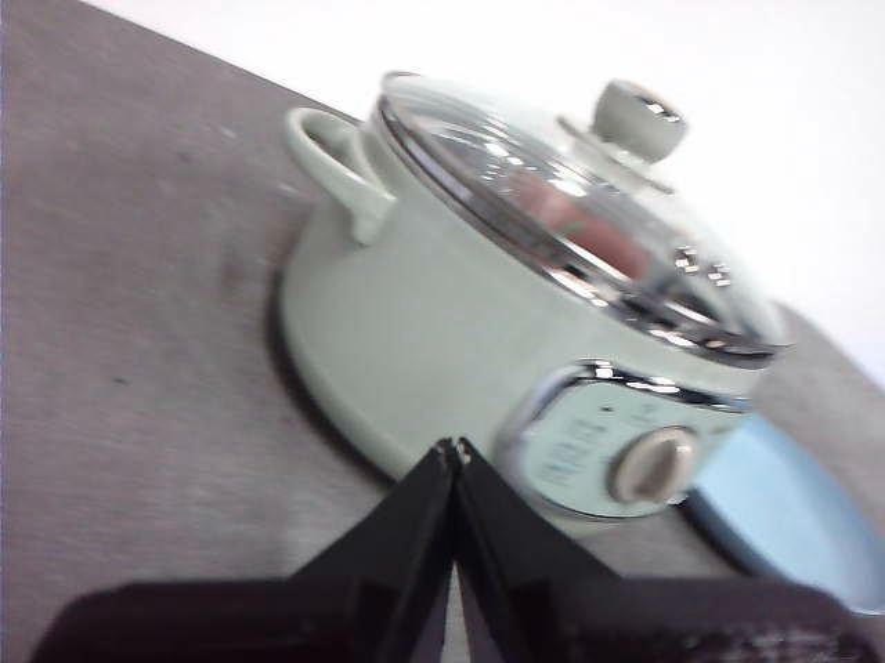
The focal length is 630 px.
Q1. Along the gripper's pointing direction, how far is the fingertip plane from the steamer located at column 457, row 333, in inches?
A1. The steamer located at column 457, row 333 is 4.6 in ahead.

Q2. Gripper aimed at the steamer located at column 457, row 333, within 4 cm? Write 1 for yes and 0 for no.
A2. 1

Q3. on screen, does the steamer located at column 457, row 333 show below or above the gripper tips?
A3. The steamer located at column 457, row 333 appears above the gripper tips in the image.

